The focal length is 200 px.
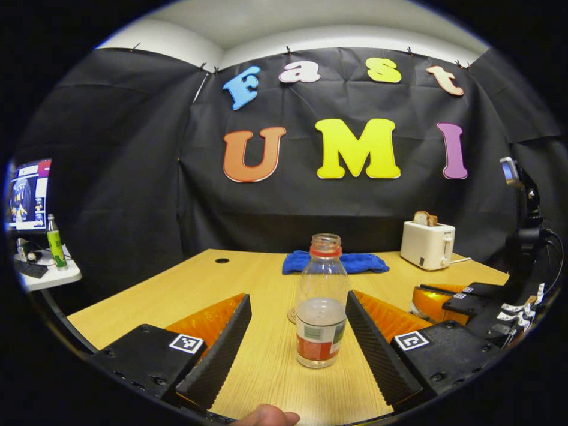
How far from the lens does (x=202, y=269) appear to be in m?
0.538

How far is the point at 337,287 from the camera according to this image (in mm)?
148

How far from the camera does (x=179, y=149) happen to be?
0.832 metres

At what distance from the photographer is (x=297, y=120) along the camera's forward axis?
2.395 ft

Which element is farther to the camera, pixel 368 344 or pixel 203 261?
pixel 203 261

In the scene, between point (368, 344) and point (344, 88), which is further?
point (344, 88)

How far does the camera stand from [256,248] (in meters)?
0.781

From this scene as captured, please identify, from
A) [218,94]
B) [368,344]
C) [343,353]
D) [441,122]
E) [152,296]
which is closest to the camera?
[368,344]

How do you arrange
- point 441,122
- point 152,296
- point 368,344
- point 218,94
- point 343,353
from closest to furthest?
point 368,344 → point 343,353 → point 152,296 → point 441,122 → point 218,94

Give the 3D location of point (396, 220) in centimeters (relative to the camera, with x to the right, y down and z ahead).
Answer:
(43.2, 3.1, 65.0)

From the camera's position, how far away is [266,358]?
0.198m

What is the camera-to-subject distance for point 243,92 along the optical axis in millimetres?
796

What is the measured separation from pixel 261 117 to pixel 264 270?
0.719m

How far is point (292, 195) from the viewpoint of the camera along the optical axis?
734 mm

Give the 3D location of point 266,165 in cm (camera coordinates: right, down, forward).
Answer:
(-7.3, -21.9, 76.2)

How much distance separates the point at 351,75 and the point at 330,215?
78.8cm

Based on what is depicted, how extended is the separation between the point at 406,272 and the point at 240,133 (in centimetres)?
89.1

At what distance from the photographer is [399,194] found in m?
0.635

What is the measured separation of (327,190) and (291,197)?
0.139 meters

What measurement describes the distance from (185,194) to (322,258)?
0.869 metres

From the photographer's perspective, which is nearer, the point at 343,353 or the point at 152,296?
the point at 343,353

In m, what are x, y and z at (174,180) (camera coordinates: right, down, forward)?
(-0.540, -0.180, 0.825)

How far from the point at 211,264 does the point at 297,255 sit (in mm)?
300
